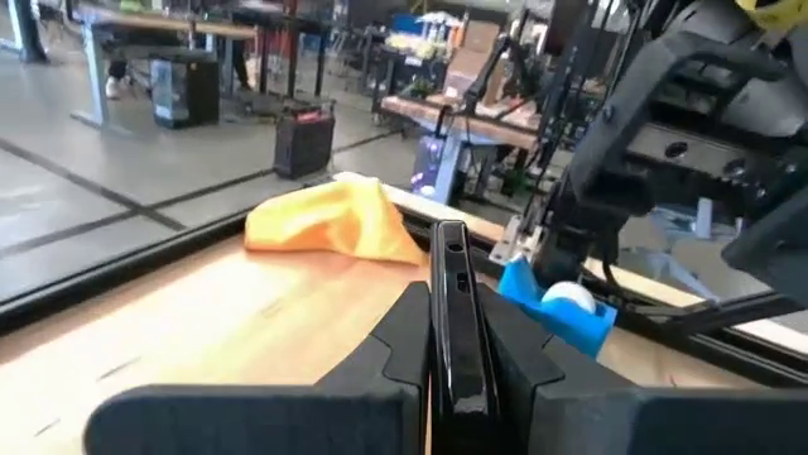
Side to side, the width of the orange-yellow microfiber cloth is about nine centimetres.
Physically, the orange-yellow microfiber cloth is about eighteen centimetres in length.
